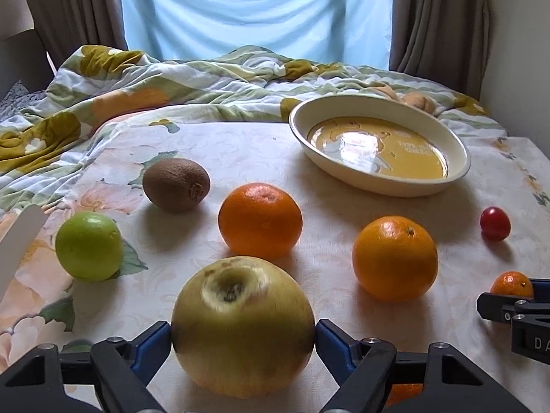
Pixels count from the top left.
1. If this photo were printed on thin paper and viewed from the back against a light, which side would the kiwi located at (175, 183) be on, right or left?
right
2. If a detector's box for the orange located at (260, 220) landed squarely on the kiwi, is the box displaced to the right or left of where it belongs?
left
